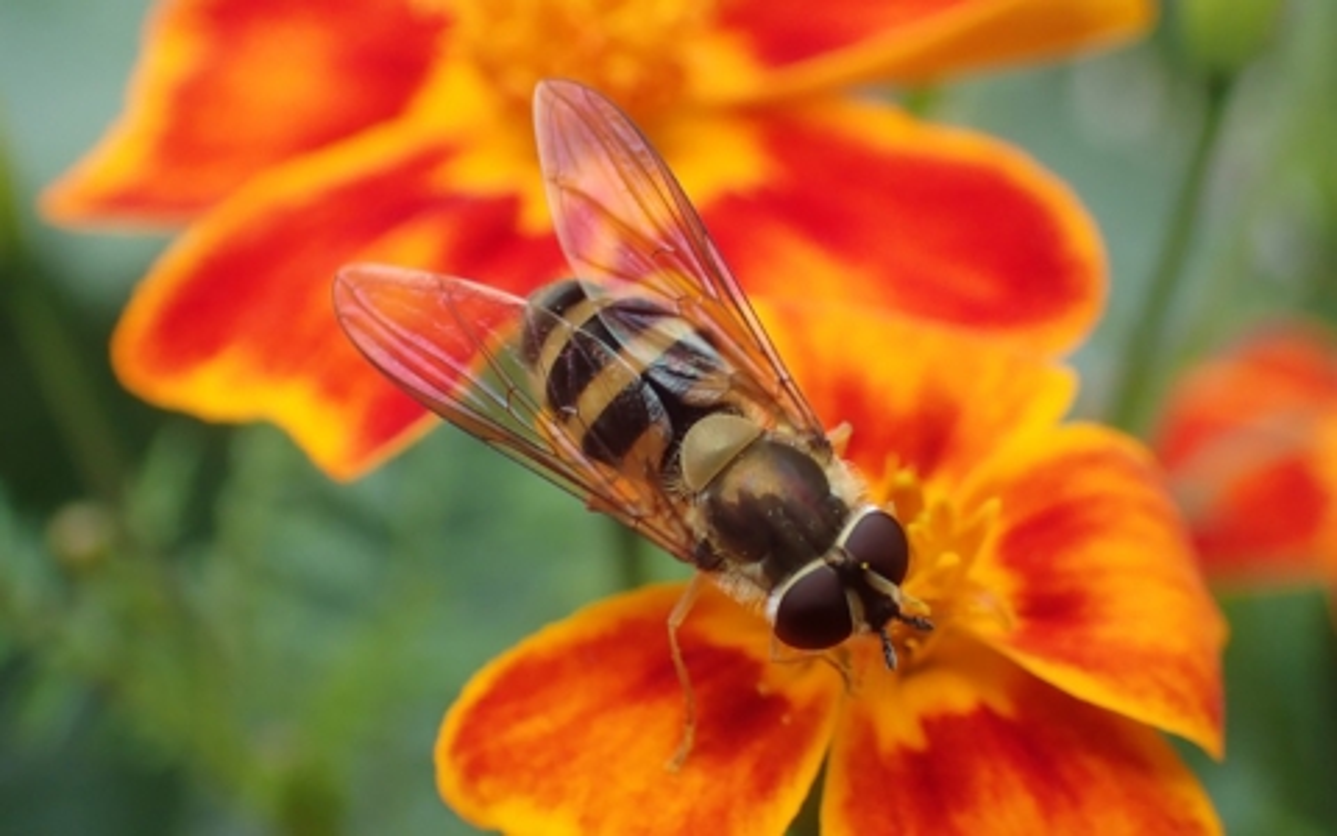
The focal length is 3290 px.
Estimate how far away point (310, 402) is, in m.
0.064
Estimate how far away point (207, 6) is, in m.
0.077
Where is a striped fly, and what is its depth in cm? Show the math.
Pixel: (647, 394)
Endpoints: (380, 266), (892, 661)
Apparent size = sqrt((892 - 380)^2 + (661 - 266)^2) = 647 px
Real size ≈ 1.2 cm
Distance = focal length * real size / apparent size = 3290 * 1.2 / 647 = 6.1 cm
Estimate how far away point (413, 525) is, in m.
0.076
